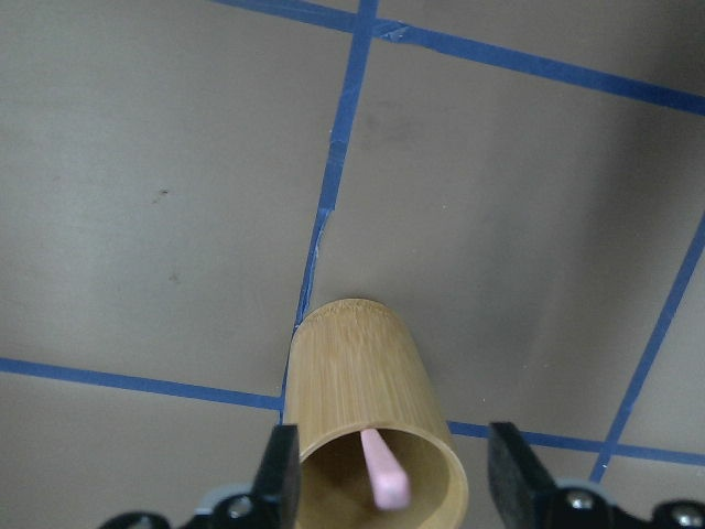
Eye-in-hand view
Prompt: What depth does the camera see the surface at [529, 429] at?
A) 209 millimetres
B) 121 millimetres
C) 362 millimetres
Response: C

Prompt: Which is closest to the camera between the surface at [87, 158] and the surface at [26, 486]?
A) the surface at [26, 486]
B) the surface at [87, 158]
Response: B

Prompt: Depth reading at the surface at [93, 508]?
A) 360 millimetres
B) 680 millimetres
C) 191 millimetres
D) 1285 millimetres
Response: A

